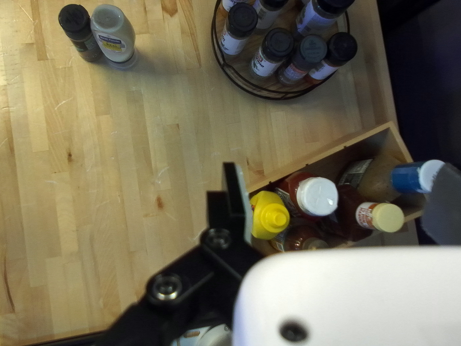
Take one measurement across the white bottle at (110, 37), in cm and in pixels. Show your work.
Physical size ≈ 6.0 cm
Edges: (98, 44), (132, 26)
Size in the image = √((132 − 98)² + (44 − 26)²) = 38 px
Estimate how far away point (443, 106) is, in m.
0.730
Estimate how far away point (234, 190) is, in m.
0.140
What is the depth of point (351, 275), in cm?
8.3
